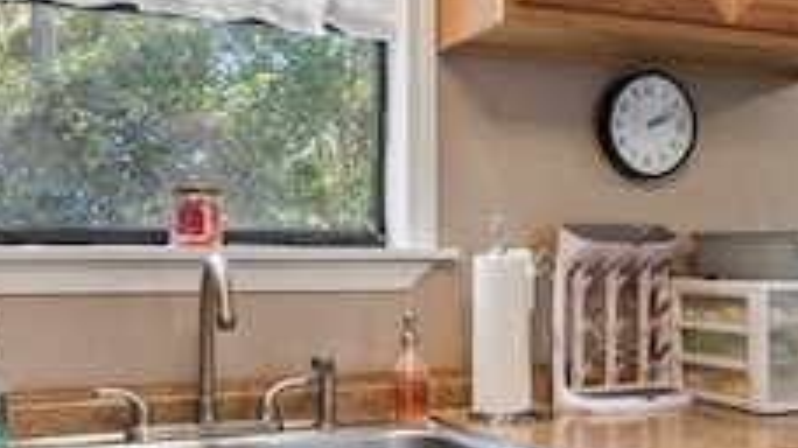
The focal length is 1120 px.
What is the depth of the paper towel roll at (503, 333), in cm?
201.2
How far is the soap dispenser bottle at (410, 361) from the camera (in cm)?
202.7
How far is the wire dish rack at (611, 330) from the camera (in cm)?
222.5
